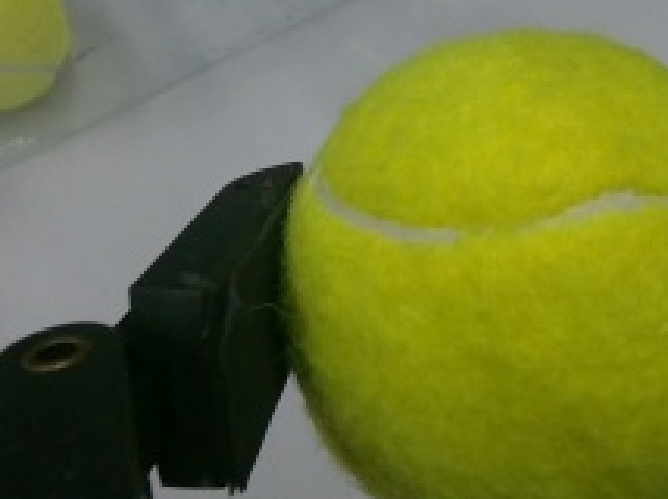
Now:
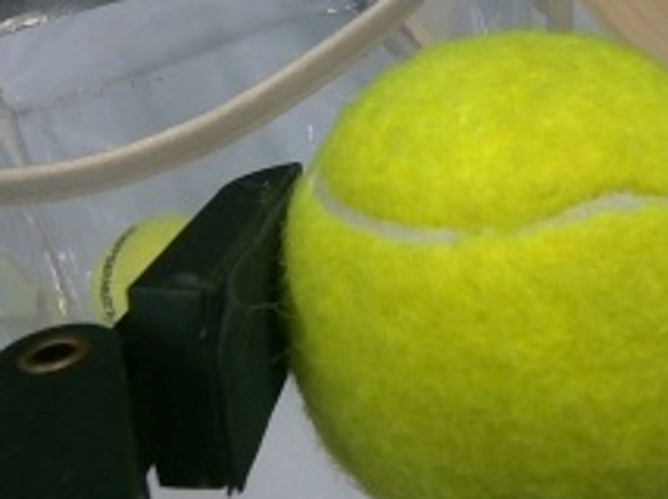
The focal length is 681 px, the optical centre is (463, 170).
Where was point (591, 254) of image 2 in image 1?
moved
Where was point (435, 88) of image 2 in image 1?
moved
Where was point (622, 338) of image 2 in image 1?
moved
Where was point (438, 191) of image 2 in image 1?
moved
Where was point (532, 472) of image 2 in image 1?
moved
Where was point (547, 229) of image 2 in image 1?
moved
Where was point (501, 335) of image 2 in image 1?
moved
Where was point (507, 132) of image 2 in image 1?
moved
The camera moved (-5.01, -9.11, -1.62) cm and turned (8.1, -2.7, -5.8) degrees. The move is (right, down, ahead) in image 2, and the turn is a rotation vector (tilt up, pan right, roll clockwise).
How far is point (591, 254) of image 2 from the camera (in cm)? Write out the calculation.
In image 1: it moved, so can't triangulate
Estimated depth: about 6.7 cm
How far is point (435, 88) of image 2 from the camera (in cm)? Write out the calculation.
In image 1: it moved, so can't triangulate
Estimated depth: about 7.9 cm
